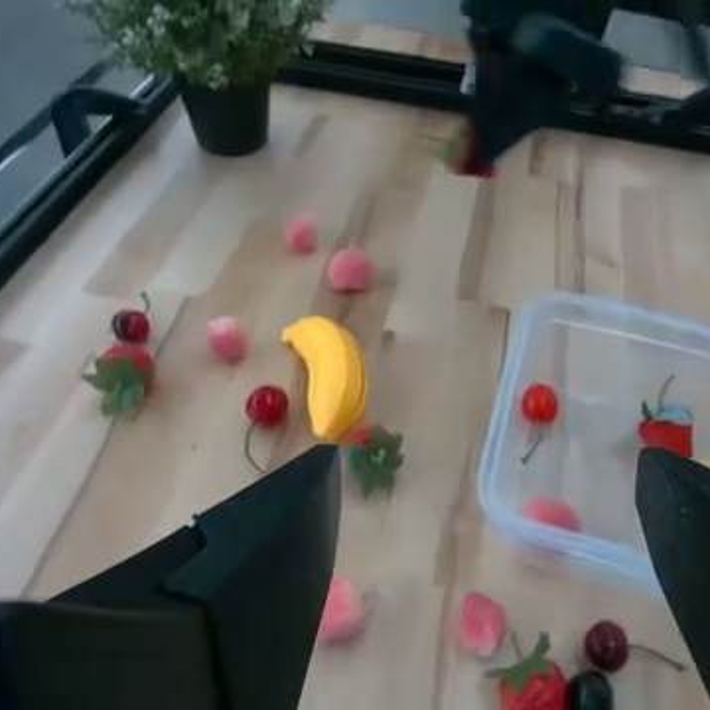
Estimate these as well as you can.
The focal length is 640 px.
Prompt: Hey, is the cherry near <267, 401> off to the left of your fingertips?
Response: Yes

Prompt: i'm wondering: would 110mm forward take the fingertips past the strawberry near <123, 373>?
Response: No

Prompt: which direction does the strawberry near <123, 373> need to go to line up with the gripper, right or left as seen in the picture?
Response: Right

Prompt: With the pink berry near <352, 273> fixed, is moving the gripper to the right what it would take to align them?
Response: No

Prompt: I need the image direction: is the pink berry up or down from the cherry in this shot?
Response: Up

